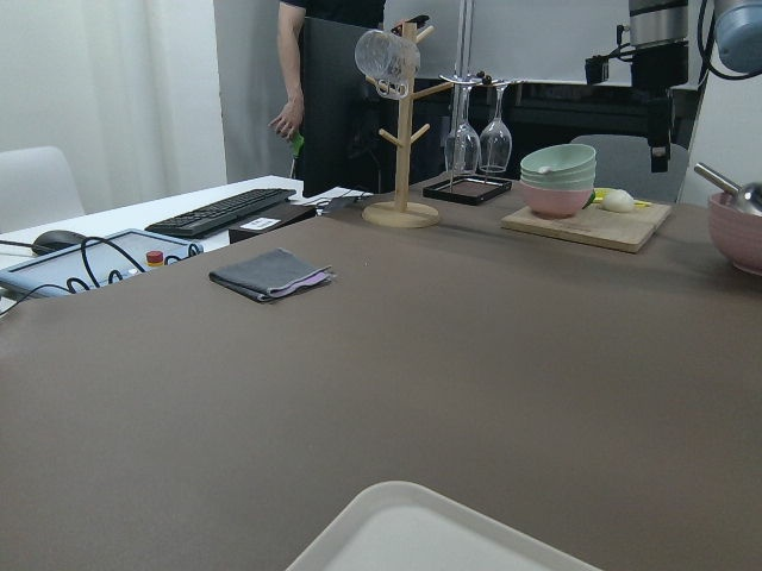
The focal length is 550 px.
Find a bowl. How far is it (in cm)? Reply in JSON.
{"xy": [551, 202], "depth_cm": 100.0}
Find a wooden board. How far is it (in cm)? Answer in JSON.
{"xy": [597, 226], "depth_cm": 98.3}
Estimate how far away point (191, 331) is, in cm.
60.8
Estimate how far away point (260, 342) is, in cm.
58.9
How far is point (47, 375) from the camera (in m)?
0.518
